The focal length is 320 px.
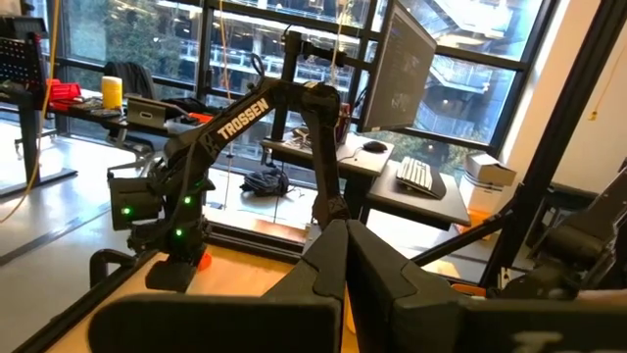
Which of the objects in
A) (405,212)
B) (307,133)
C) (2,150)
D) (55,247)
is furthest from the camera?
(2,150)

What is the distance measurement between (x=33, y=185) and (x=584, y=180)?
4.800 metres

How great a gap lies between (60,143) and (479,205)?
15.195 feet

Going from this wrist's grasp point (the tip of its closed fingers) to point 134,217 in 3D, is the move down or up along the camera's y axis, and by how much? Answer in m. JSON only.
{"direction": "down", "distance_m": 0.039}

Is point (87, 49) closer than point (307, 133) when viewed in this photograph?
No

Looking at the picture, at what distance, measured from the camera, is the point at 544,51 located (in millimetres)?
2884

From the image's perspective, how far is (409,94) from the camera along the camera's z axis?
123.5 centimetres

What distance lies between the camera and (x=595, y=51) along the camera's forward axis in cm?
53.3

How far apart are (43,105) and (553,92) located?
3840 millimetres

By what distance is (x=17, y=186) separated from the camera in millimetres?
2402

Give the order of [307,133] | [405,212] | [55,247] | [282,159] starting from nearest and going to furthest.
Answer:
1. [405,212]
2. [282,159]
3. [307,133]
4. [55,247]

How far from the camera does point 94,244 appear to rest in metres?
2.032

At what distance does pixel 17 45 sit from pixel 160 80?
1.780 meters

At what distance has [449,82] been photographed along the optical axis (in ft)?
10.996

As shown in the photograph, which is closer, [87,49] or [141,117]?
[141,117]

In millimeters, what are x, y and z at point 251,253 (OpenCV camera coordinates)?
(-155, 176, 752)

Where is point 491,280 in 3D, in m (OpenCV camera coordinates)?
(0.388, 0.225, 0.697)

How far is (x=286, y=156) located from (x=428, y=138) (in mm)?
2671

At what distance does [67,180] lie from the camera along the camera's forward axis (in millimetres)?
2775

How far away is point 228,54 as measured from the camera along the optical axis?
11.299 ft

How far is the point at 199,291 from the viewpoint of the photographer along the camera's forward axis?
1.973 feet

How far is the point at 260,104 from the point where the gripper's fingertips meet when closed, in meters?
0.516

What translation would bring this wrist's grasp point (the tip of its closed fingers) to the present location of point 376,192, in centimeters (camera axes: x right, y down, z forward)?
(20.5, 2.8, 102.1)

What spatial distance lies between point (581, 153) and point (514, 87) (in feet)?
2.964

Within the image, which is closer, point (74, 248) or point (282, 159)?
point (282, 159)

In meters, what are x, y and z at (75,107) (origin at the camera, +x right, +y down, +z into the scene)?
(-1.520, -0.455, 1.978)

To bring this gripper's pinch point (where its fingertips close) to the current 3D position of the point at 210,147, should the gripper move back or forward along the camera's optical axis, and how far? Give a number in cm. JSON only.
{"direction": "forward", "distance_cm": 42.1}
